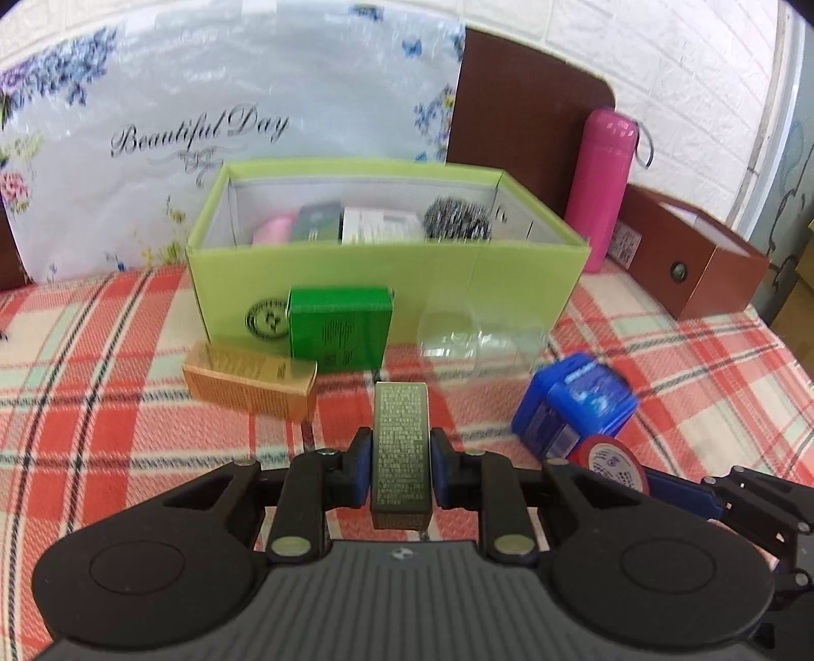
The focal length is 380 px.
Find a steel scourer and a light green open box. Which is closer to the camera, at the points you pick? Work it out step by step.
Steel scourer: at (458, 219), depth ~ 25.5 cm
Light green open box: at (389, 280), depth ~ 22.9 cm
Comparison: 22.9 < 25.5
Answer: light green open box
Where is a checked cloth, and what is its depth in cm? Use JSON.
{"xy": [102, 407], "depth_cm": 19.2}
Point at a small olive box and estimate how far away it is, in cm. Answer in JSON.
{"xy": [401, 448], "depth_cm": 13.2}
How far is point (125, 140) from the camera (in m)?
0.236
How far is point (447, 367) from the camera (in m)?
0.271
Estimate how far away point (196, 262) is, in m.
0.186
